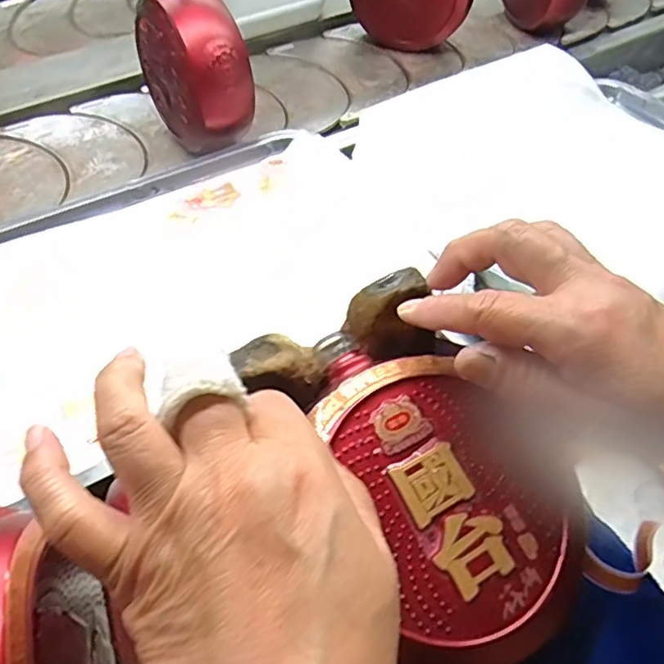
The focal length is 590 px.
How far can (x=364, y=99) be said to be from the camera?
63.8 centimetres

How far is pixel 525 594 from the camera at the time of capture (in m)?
0.24

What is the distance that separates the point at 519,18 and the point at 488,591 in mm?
729

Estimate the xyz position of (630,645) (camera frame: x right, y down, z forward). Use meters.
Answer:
(0.137, 0.143, 0.274)

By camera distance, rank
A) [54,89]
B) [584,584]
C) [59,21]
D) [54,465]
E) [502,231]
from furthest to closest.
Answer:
[59,21] → [54,89] → [584,584] → [502,231] → [54,465]

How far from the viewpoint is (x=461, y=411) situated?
0.892ft

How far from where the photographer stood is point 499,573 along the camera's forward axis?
24.6cm

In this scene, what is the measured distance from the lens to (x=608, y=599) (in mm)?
281

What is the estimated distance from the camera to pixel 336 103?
63.8 cm

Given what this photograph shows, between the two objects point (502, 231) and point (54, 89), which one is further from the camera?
point (54, 89)

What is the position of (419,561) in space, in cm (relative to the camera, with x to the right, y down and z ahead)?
(3.5, 9.3, 24.2)

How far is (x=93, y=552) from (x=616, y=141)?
2.174ft

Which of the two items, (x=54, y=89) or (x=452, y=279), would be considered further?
(x=54, y=89)

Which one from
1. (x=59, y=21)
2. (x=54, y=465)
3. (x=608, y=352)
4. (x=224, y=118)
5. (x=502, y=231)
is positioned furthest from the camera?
(x=59, y=21)

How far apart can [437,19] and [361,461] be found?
579 mm

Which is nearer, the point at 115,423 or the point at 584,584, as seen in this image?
the point at 115,423

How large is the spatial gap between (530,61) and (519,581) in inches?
24.03

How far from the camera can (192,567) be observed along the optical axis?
0.17 m

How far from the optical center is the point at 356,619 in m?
0.17

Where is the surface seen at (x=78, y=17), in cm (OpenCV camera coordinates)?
(-33.4, -41.4, 77.5)

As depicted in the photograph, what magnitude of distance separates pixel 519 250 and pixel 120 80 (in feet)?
1.87

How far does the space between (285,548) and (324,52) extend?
2.177 ft

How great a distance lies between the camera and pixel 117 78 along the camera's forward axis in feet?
2.16
